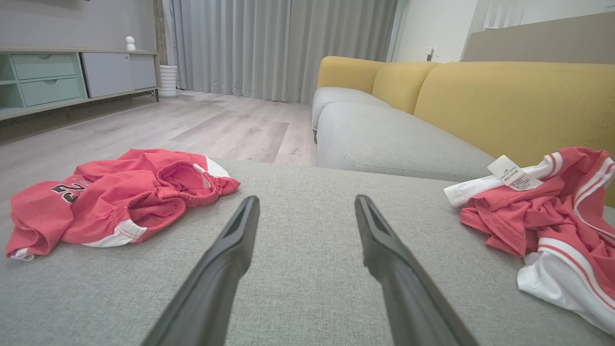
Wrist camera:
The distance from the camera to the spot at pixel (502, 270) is two hundred fifty-two millimetres.
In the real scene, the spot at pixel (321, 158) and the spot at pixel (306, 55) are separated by two thousand nine hundred eighteen millimetres, point to point.
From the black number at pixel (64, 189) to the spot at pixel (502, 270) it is four hundred eighty-six millimetres.
